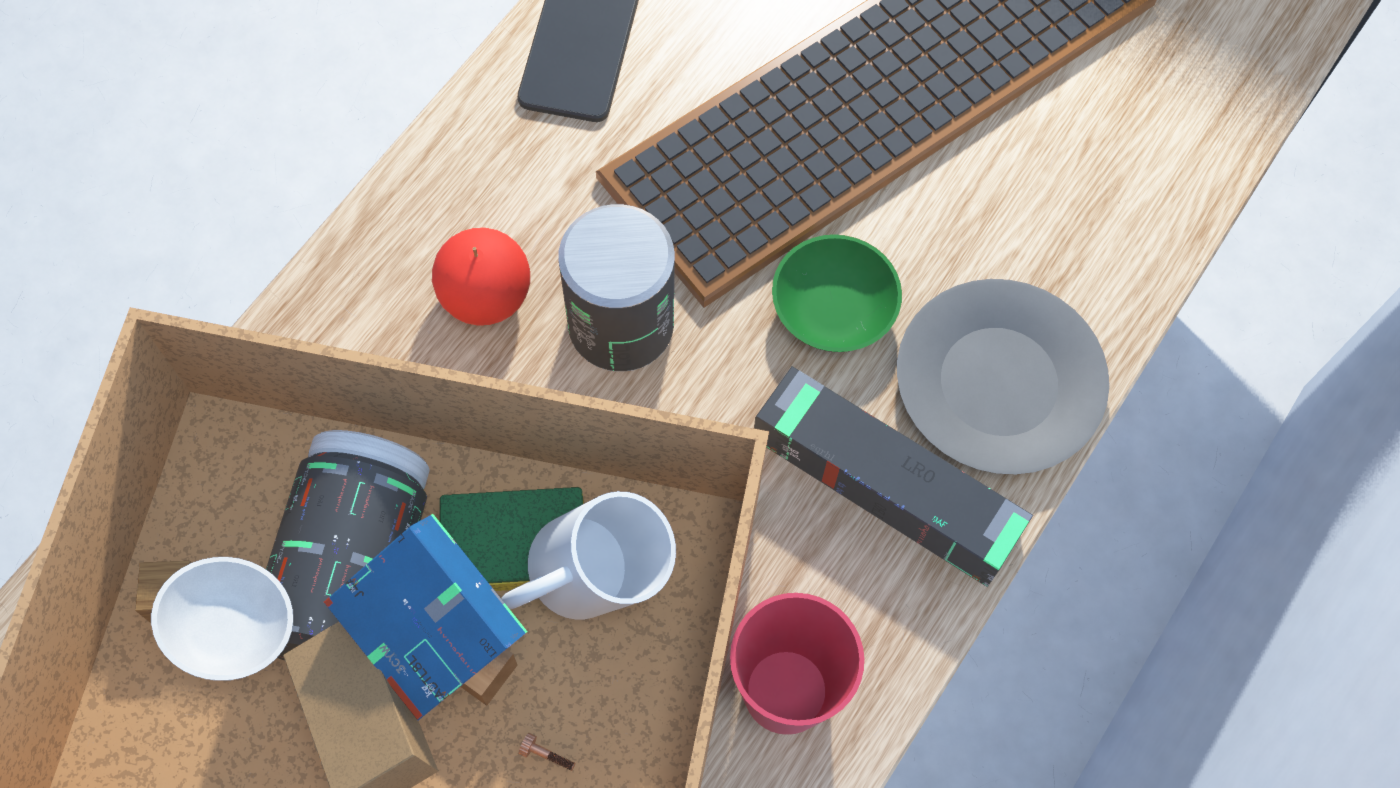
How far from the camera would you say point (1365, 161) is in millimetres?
2124

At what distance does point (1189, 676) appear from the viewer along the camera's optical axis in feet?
4.955

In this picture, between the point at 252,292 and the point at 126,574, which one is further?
the point at 252,292

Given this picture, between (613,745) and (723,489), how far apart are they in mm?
179

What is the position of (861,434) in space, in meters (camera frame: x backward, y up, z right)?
(-1.028, -0.026, 0.106)

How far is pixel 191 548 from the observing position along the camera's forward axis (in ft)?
3.381

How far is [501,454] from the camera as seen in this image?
3.475 feet

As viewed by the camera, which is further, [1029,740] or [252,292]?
[252,292]

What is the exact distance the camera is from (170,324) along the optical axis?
0.963 meters

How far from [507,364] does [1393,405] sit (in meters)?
0.781

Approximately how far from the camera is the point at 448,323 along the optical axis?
3.605 feet

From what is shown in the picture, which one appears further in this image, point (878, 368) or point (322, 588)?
point (878, 368)

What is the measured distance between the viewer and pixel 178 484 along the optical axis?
1047mm

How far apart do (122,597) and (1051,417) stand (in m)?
0.627

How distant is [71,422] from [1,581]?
8.26 inches

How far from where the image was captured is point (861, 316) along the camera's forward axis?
110.2 cm

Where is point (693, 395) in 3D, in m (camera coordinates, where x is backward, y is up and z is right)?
(-1.081, -0.001, -0.004)
